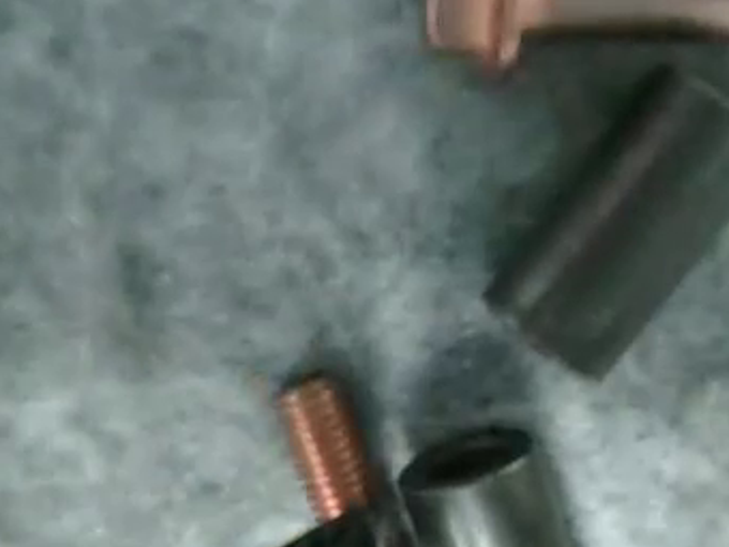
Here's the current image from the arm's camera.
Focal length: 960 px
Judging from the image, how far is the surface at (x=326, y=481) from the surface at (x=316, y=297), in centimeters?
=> Approx. 2.3 cm.
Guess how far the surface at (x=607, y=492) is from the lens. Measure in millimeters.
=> Approx. 124 mm.
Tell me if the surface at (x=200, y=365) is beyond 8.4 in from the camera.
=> No.
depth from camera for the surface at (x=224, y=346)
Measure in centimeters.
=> Approx. 12.3 cm.
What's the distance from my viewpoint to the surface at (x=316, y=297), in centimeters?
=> Approx. 12.1 cm.
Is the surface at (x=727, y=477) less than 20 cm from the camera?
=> Yes.
